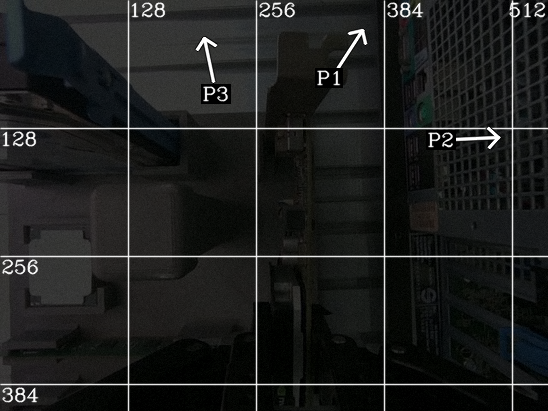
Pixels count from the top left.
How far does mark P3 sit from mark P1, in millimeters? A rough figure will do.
116

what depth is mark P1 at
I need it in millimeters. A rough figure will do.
247

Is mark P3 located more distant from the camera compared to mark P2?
yes

